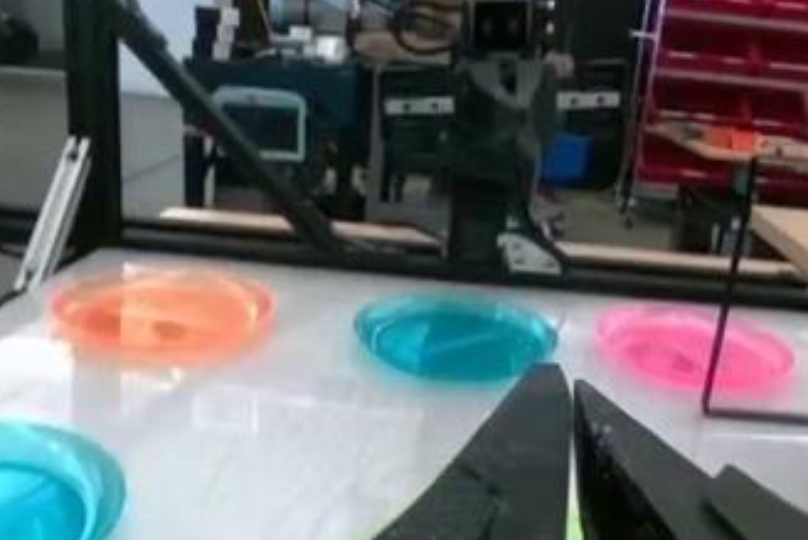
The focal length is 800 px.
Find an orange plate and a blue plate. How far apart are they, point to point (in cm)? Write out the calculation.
Orange plate: at (161, 314), depth ≈ 59.3 cm
Blue plate: at (452, 339), depth ≈ 60.7 cm
Offset across the image ≈ 21.7 cm
Depth offset = 60.7 − 59.3 = 1.4 cm
Total distance = √(offset across the image² + depth offset²) = √(21.7² + 1.4²) = 21.7 cm
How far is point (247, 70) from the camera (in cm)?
258.0
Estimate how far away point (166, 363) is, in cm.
53.1
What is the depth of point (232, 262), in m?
0.733
